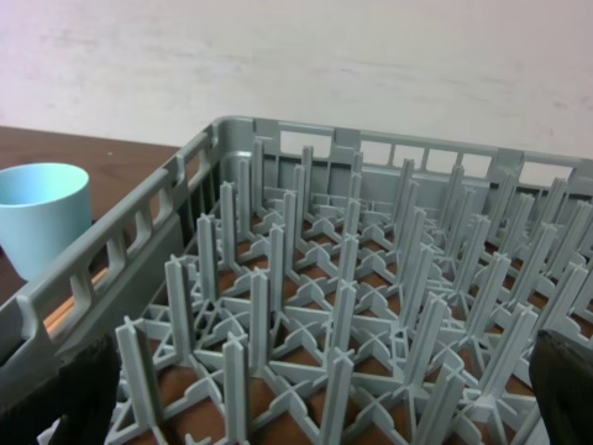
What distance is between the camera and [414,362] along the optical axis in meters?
0.258

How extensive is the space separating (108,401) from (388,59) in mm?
533

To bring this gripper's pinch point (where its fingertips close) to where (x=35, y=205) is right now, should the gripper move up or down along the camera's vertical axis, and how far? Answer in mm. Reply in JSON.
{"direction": "up", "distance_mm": 47}

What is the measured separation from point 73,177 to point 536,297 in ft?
1.406

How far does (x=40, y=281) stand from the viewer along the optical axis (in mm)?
215

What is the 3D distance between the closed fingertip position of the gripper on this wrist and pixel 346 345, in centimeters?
20.6

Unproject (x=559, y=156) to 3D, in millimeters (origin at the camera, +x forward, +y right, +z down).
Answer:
(429, 298, -75)

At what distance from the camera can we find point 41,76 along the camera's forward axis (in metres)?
0.619

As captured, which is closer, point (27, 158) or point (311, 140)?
point (311, 140)

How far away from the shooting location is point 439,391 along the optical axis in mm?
192

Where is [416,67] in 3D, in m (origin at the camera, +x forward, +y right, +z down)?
(0.527, 0.163, -0.209)

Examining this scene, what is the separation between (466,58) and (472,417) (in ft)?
1.454

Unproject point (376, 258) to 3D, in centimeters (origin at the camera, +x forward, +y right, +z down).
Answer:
(38.1, 7.7, 3.5)

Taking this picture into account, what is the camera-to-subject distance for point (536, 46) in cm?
48.9

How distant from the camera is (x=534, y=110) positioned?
52.6cm

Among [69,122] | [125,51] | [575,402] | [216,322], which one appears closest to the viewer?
[575,402]

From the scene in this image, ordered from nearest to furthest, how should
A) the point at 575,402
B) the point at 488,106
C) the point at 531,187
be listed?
the point at 575,402
the point at 531,187
the point at 488,106

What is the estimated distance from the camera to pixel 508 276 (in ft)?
1.247

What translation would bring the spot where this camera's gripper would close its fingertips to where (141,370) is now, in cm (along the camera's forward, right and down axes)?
(12.2, -8.8, 4.3)

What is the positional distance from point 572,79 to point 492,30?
0.424 ft

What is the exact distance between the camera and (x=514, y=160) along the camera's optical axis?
437 mm

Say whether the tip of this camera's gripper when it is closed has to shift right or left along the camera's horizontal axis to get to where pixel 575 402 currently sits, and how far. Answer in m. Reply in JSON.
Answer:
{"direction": "right", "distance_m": 0.047}

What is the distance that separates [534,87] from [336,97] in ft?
0.877

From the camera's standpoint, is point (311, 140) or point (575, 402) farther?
point (311, 140)

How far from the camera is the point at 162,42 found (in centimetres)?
56.7

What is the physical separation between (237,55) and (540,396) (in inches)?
22.11
